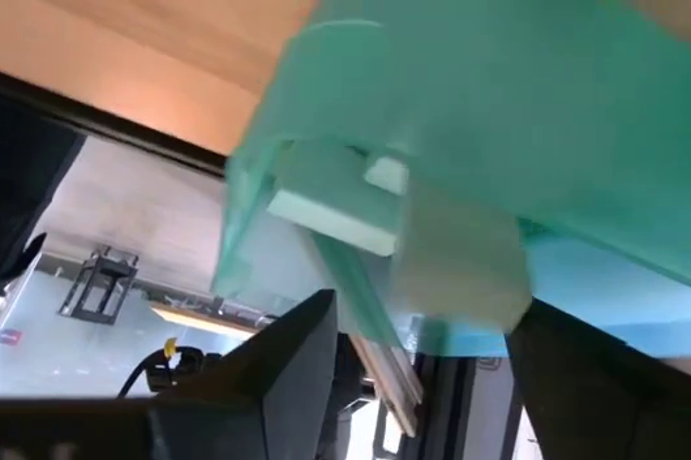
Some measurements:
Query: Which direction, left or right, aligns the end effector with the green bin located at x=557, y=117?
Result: right
